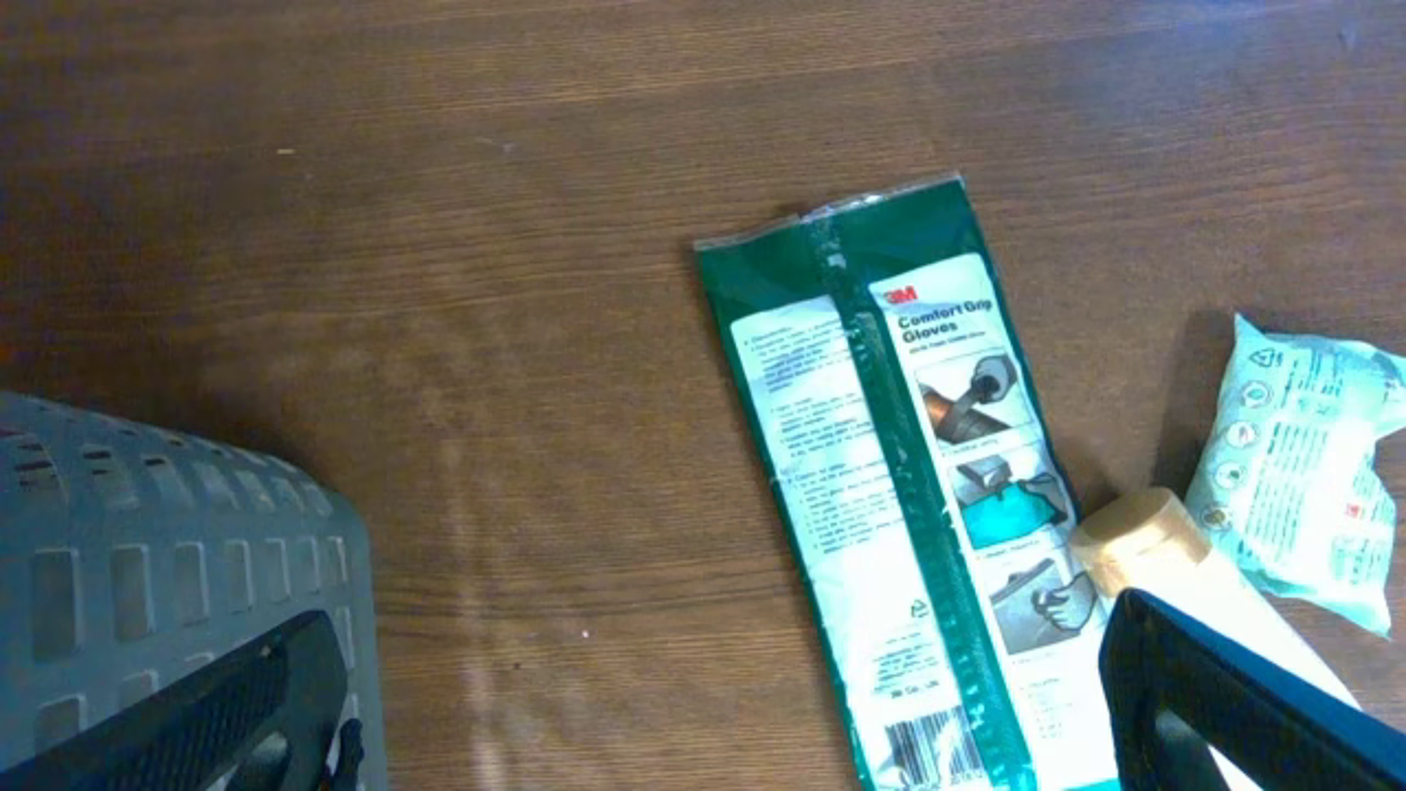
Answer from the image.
viewer distance to the packet at (882,374): 339 millimeters
the tan cap physical width: 45 millimeters
nearer item, the tan cap vs the grey slotted bin: the grey slotted bin
